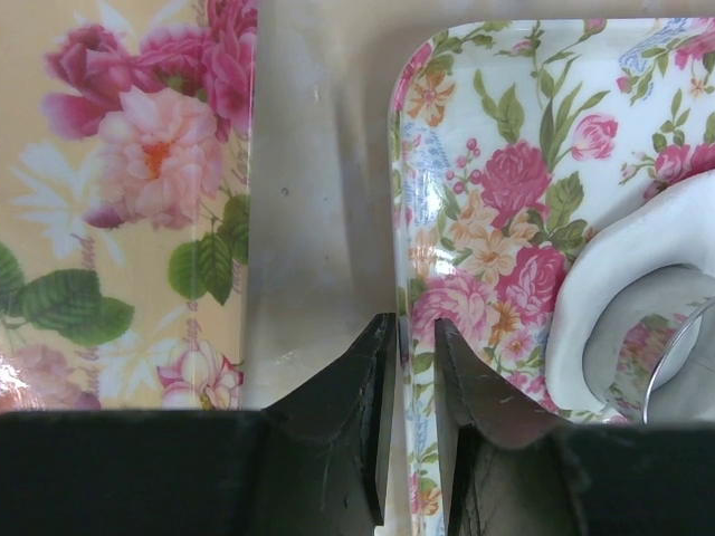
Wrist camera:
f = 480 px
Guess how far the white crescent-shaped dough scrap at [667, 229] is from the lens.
16.5 cm
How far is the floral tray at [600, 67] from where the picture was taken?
14.5 cm
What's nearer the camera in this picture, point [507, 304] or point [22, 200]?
point [22, 200]
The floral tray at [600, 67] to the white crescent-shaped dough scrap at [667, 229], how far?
6.5 cm
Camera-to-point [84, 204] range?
11.6 cm
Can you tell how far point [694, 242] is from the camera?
17.3 cm
